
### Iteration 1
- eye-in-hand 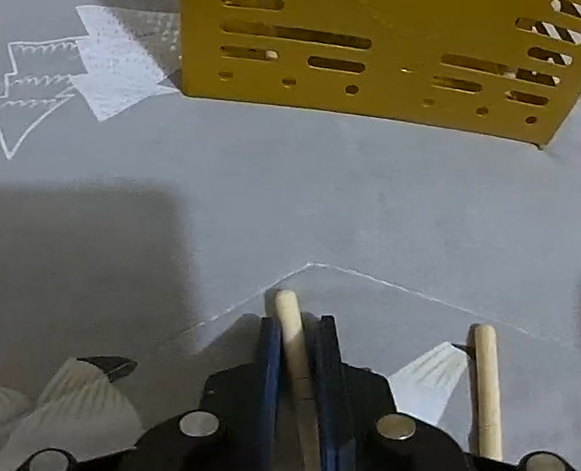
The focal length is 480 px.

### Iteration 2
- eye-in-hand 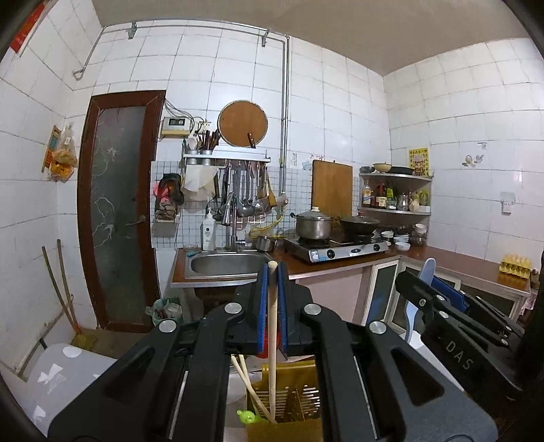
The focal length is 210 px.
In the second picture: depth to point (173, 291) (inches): 53.2
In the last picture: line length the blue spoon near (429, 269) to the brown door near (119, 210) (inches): 62.4
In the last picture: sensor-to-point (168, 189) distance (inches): 47.9
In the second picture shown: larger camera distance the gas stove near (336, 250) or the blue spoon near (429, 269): gas stove
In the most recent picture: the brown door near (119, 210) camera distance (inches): 46.4
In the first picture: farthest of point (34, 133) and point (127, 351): point (34, 133)
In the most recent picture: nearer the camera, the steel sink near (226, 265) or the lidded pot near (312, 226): steel sink
